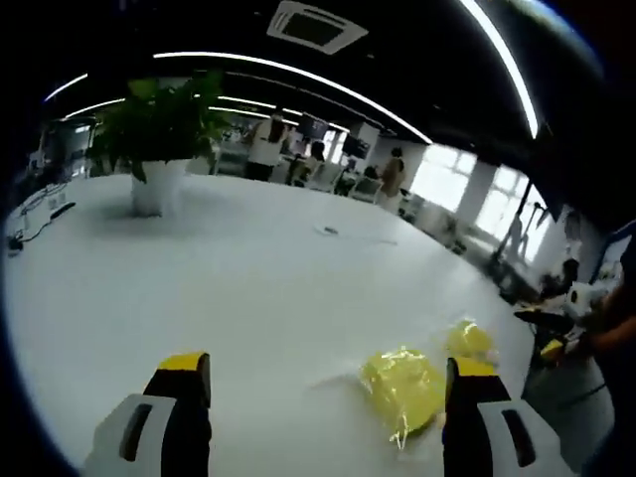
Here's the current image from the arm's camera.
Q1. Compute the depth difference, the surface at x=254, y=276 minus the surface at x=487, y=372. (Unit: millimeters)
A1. Estimated 234 millimetres.

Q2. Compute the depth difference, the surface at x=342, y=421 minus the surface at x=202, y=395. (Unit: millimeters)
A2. Estimated 80 millimetres.

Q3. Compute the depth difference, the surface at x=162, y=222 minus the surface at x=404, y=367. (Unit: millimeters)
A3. Estimated 160 millimetres.

